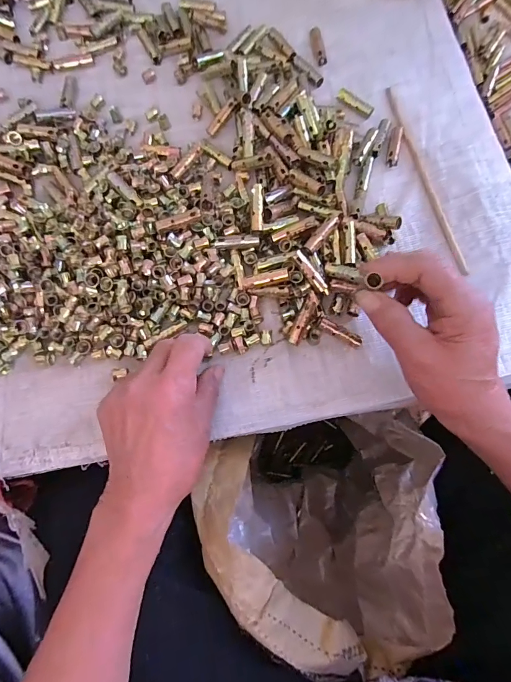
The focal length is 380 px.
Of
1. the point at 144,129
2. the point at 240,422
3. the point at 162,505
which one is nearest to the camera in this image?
the point at 162,505

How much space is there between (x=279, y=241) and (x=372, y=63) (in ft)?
0.83

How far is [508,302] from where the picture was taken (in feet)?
1.09

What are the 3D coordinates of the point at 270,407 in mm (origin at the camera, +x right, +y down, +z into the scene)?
(12, 56, 322)

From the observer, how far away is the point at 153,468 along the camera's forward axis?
0.25 m

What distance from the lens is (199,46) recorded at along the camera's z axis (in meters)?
0.42

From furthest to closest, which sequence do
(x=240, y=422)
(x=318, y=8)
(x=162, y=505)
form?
(x=318, y=8) > (x=240, y=422) > (x=162, y=505)

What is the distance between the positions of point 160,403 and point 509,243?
332mm

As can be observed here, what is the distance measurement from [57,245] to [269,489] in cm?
38.4

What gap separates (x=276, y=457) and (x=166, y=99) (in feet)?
1.50

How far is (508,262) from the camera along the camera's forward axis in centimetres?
34.2

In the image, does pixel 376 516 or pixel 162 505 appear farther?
pixel 376 516

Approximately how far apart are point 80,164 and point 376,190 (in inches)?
11.64

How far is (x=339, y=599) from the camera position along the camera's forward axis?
0.51m

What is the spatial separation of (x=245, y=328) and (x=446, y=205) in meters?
0.23

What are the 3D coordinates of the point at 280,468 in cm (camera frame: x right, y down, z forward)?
(3.5, 17.8, 53.7)

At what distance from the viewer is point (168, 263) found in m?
0.34

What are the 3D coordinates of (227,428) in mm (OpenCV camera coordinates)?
(-23, 71, 314)

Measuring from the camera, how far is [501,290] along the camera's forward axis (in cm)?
33.6

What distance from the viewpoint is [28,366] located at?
1.088 feet

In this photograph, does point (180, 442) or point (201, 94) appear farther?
point (201, 94)

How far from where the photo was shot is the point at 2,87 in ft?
1.34
